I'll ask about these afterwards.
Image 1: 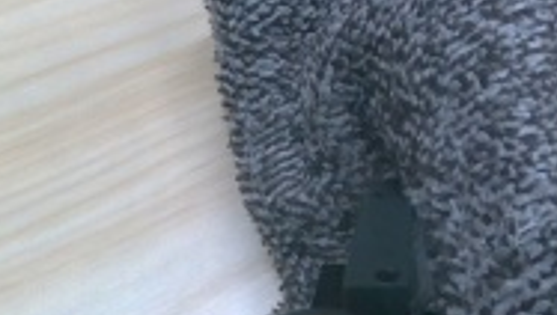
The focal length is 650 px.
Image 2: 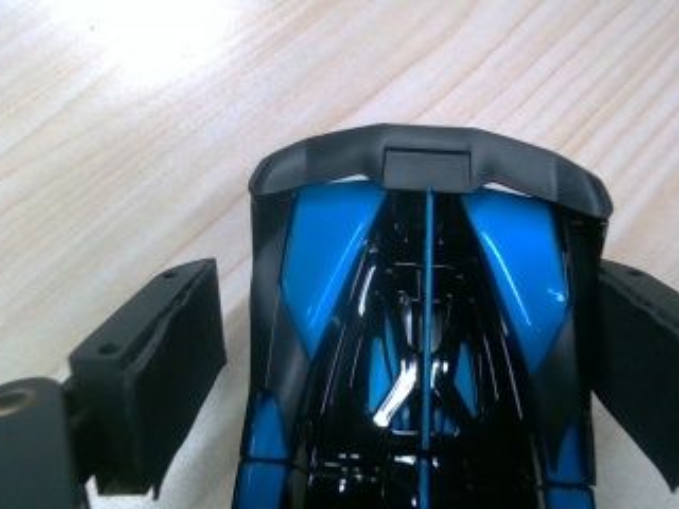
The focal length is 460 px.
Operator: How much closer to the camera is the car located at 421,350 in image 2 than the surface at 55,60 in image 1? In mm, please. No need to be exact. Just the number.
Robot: 65
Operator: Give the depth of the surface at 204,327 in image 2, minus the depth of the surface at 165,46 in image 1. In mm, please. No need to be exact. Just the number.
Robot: -60
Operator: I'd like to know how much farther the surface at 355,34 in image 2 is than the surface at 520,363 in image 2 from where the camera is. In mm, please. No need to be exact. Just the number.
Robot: 67
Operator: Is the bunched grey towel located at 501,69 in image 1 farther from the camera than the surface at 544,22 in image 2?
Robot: nope
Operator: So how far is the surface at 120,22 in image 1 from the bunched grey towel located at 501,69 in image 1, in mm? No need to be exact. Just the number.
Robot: 93
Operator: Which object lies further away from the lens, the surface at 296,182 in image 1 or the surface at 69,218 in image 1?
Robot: surface at 69,218 in image 1
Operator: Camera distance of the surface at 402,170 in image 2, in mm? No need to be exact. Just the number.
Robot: 85
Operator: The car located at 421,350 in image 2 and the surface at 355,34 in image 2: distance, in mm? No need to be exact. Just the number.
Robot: 107
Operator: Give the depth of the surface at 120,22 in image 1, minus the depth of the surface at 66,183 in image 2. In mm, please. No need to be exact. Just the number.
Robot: 20
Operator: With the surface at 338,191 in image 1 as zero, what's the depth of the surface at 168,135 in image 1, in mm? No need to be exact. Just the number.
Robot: 39
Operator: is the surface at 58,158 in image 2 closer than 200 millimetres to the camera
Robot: yep
